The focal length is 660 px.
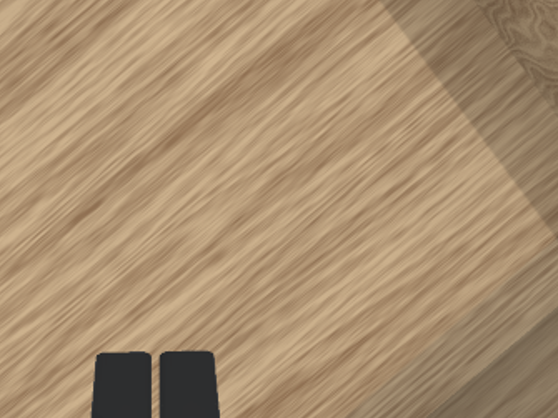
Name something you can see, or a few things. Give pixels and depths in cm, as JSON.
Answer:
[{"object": "bin", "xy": [157, 170], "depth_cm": 21.4}]

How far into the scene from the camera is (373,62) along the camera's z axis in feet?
0.744

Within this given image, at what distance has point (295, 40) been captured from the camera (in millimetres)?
220

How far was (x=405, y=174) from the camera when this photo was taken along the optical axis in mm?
233

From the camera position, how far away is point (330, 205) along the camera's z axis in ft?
0.749

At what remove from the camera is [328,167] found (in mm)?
227

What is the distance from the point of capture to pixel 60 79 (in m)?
0.204
